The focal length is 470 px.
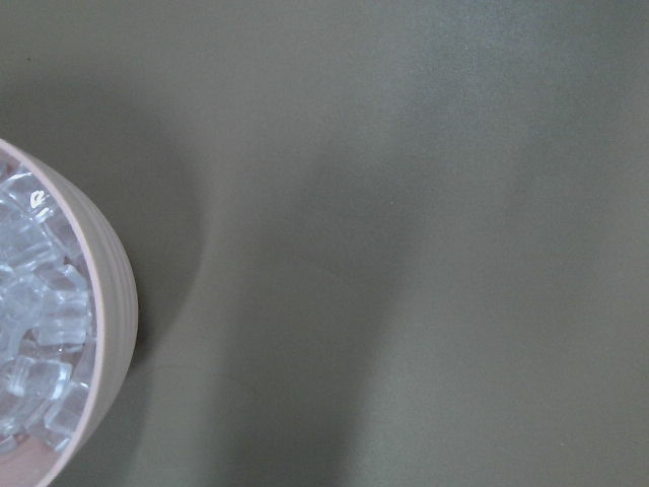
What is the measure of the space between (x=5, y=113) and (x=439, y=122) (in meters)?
0.293

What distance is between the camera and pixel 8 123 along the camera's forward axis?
1.055 feet

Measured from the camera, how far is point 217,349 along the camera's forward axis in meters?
0.302

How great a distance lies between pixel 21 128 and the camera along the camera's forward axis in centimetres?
32.0

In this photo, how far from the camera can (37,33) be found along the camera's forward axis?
32.0 centimetres

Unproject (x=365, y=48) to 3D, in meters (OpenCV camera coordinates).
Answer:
(0.025, -0.120, 0.291)

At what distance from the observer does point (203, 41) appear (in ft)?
1.000

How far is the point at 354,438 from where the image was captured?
11.46 inches

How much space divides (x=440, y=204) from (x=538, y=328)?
9.3cm

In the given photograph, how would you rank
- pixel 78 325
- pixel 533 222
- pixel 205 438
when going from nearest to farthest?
pixel 78 325 < pixel 533 222 < pixel 205 438

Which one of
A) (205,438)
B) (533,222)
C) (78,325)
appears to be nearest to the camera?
(78,325)

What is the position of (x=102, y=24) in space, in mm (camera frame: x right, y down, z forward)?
(-149, -146, 314)

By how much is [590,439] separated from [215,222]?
0.262m

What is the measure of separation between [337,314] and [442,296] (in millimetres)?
65

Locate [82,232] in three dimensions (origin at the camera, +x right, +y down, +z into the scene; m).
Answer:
(-0.110, -0.004, 0.212)

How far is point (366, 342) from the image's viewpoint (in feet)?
0.953

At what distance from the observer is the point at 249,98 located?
0.300 m

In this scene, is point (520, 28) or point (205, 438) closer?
point (520, 28)

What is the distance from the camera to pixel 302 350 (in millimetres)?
295

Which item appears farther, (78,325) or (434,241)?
(434,241)

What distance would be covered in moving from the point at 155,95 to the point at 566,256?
27.6 cm

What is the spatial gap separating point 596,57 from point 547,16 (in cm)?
3.8
